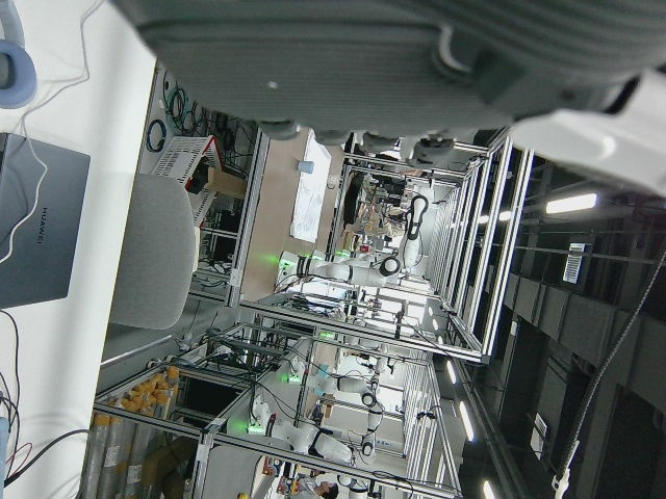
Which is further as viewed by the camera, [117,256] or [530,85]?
[117,256]

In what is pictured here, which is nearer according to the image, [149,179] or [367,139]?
[367,139]

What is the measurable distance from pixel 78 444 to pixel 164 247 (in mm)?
475

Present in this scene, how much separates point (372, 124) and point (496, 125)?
0.029 m

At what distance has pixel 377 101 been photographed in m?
0.106

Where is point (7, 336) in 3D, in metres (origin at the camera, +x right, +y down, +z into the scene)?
(-0.624, 0.170, 0.916)

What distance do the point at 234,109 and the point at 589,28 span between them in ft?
0.252

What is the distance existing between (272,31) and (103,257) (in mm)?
1066

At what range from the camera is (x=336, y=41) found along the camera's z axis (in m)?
0.089

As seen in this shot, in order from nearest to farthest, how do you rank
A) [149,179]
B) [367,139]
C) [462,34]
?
1. [462,34]
2. [367,139]
3. [149,179]

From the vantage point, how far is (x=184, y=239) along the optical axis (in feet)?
3.863

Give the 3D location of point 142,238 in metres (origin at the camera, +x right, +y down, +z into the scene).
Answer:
(-0.468, -0.022, 1.170)

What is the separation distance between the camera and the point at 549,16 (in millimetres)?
74

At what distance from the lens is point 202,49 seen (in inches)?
3.81

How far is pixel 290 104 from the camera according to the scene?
110mm

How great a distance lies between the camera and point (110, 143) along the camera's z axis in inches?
39.70

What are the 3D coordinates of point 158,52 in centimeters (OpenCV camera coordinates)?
(-3.7, -4.1, 10.0)

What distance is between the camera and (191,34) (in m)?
0.092

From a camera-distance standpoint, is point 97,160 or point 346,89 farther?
point 97,160

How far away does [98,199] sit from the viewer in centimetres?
100.6

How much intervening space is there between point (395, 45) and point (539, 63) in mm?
25

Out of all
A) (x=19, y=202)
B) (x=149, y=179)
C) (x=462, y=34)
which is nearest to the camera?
(x=462, y=34)

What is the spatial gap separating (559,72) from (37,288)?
105.9 centimetres
